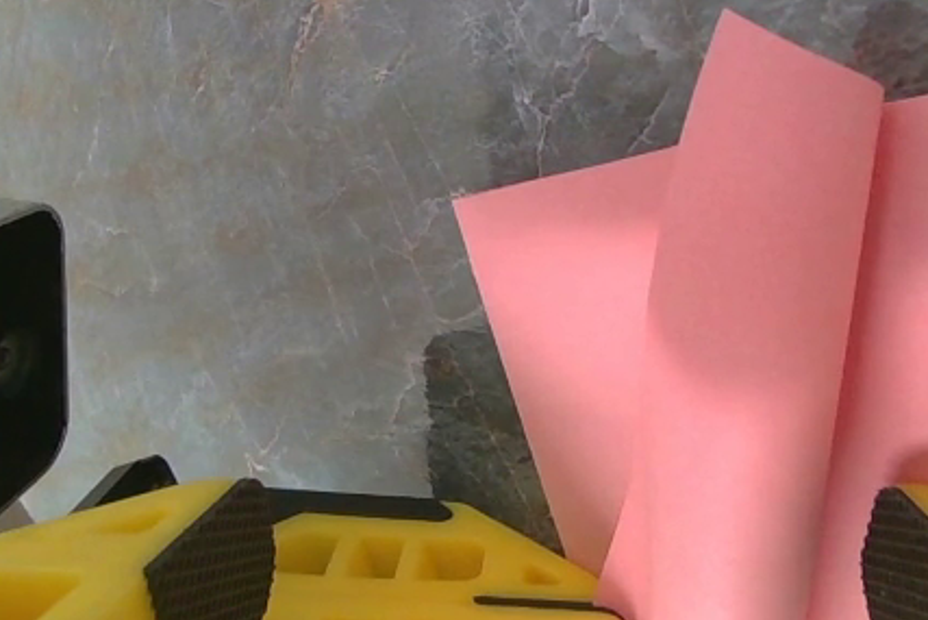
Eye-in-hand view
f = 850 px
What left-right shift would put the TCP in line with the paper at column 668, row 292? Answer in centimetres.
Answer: 1.0cm to the right.
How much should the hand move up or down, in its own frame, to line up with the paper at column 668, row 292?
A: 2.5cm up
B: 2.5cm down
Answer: A
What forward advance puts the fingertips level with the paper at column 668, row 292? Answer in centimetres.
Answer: 0.7cm.
